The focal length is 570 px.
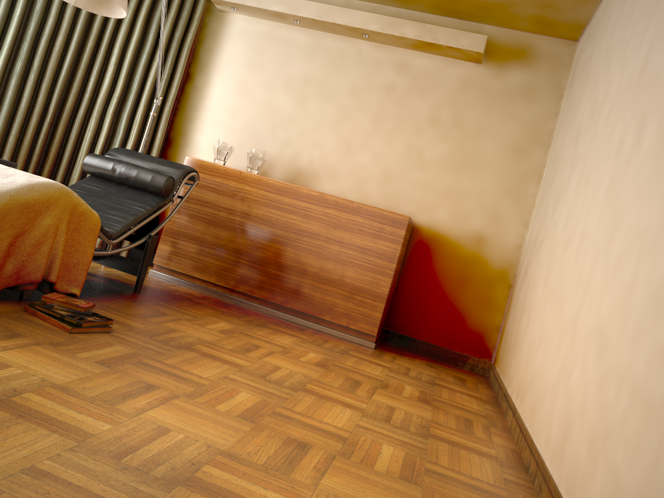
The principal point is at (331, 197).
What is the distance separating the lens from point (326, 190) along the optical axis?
4.37 meters

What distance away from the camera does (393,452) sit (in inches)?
73.0

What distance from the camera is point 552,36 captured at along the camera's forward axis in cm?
417

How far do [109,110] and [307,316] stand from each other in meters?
2.12

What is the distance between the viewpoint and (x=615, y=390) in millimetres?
1419

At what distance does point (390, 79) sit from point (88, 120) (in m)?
2.29

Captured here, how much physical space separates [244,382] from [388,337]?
214 centimetres

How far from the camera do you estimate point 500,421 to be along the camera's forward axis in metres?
2.73

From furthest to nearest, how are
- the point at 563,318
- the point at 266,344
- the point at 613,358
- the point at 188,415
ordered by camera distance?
the point at 266,344 → the point at 563,318 → the point at 188,415 → the point at 613,358

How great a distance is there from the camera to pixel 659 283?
132 cm

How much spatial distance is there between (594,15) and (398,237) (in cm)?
191

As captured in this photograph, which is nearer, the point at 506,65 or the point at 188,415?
the point at 188,415

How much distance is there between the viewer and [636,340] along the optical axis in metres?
1.37

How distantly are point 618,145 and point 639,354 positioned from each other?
0.99 metres

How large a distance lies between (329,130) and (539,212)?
166 cm

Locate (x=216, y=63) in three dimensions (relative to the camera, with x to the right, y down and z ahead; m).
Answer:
(-0.94, -1.10, 4.70)

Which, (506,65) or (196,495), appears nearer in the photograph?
(196,495)

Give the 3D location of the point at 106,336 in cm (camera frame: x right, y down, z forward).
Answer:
(-87, 54, 222)

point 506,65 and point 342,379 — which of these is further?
point 506,65

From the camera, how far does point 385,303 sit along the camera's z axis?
3.74 m

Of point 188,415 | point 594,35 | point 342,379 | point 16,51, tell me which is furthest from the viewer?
point 16,51

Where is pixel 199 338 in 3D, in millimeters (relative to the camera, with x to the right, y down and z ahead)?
(-608, 648, 2625)

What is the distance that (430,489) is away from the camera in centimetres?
164
